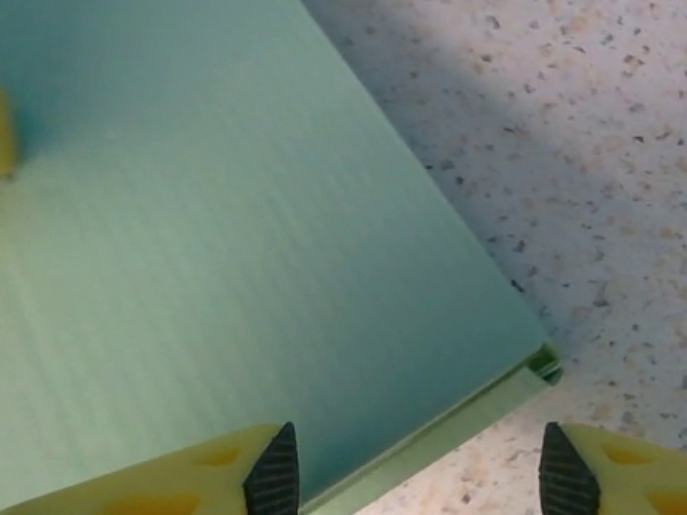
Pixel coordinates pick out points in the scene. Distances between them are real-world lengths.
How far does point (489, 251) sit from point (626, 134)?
46 millimetres

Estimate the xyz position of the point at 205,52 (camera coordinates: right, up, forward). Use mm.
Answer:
(-30, 44, 137)

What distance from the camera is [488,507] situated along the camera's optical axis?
0.15m

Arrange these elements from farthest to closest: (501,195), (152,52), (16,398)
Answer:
(501,195) → (152,52) → (16,398)

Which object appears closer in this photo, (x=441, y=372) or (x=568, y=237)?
(x=441, y=372)

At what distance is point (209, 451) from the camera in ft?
0.28

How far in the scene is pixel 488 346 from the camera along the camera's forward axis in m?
0.12

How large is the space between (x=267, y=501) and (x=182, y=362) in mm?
38

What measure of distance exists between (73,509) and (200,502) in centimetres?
1.3

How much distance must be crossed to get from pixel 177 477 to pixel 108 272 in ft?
0.17

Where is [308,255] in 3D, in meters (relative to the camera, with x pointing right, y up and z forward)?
(-0.006, 0.001, 0.121)

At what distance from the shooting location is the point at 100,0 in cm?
14.2

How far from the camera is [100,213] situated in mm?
121

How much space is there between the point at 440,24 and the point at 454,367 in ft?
0.35

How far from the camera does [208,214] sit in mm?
123

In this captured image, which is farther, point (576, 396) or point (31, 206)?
point (576, 396)

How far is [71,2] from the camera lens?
14.2 cm

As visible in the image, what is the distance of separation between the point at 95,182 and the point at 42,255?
0.053ft

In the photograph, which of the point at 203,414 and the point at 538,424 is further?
the point at 538,424

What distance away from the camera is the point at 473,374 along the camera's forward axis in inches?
4.50

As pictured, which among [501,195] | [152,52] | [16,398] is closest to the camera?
[16,398]

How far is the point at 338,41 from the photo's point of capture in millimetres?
187

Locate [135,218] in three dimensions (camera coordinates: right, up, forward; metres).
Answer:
(-0.038, 0.007, 0.121)
